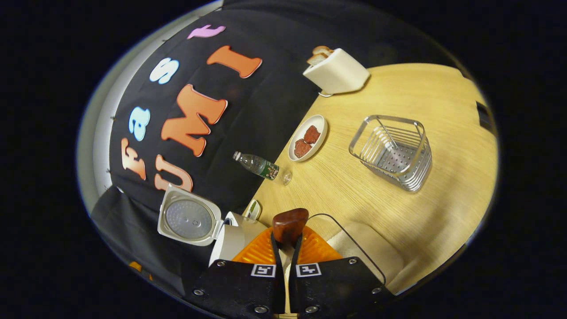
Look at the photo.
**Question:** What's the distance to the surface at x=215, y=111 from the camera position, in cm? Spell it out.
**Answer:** sixty-one centimetres

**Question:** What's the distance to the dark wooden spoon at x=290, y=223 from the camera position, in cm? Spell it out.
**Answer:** nine centimetres

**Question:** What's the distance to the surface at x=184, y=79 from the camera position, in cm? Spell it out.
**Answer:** forty-eight centimetres

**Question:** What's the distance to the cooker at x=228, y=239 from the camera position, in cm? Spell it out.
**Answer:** twenty-one centimetres

